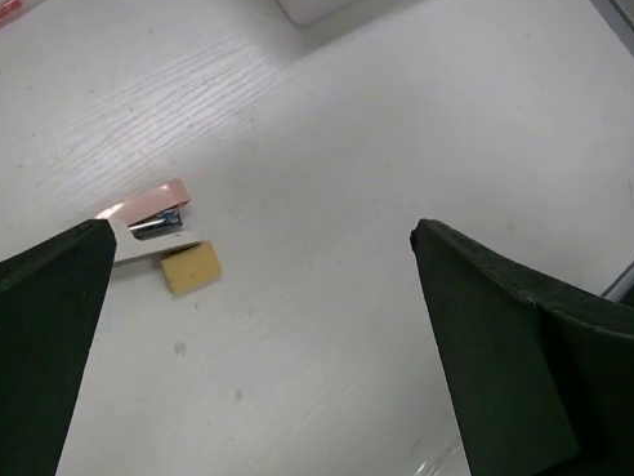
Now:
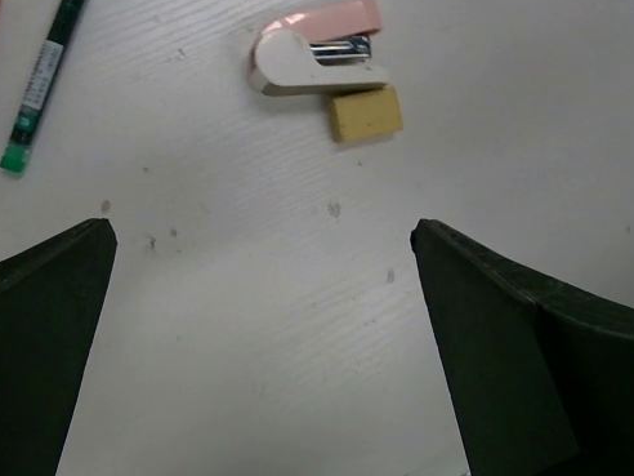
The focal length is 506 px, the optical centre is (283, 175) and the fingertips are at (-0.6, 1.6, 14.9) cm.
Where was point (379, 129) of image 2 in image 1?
[203, 277]
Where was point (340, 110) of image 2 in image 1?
[166, 268]
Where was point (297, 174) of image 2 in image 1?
[143, 326]
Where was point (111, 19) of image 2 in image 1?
out of view
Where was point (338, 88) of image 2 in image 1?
[159, 253]
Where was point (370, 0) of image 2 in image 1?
[176, 181]
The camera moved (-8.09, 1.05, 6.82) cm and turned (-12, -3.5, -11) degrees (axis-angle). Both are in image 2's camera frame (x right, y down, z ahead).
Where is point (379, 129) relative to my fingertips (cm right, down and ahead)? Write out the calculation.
In image 1: (203, 277)
Lens distortion: small
With the camera's turn undone = (203, 277) rotated by (12, 3.5, 11) degrees = (228, 156)
Parallax in x = 228 - 379 = -151 px
Pixels from centre = 228 - 283 = -55 px
Depth = (focal length · move right - pixels from centre · move ahead) / parallax = (506 · (-8.09) - (-55) · 6.82) / (-151) = (-4093.54 - (-375.1)) / (-151) = -3718.44 / (-151) = 24.6 cm
Right of the camera = (x - centre x) · depth / focal length = (379 - 283) · 24.6 / 506 = 4.7 cm
Down from the camera = (y - centre y) · depth / focal length = (129 - 175) · 24.6 / 506 = -2.2 cm
From the fingertips = (right, down, depth) - fingertips = (4.7, -2.2, 24.6) - (-0.6, 1.6, 14.9) = (5.3, -3.8, 9.7) cm
Would closing now pinch that exact spot? no
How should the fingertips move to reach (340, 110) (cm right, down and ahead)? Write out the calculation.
In image 1: (166, 268)
Lens distortion: small
With the camera's turn undone = (166, 268) rotated by (12, 3.5, 11) degrees = (194, 141)
Parallax in x = 194 - 340 = -146 px
Pixels from centre = 194 - 283 = -89 px
Depth = (focal length · move right - pixels from centre · move ahead) / parallax = (506 · (-8.09) - (-89) · 6.82) / (-146) = (-4093.54 - (-606.98)) / (-146) = -3486.56 / (-146) = 23.9 cm
Right of the camera = (x - centre x) · depth / focal length = (340 - 283) · 23.9 / 506 = 2.7 cm
Down from the camera = (y - centre y) · depth / focal length = (110 - 175) · 23.9 / 506 = -3.1 cm
From the fingertips = (right, down, depth) - fingertips = (2.7, -3.1, 23.9) - (-0.6, 1.6, 14.9) = (3.3, -4.7, 9.0) cm
Would closing now pinch that exact spot? no
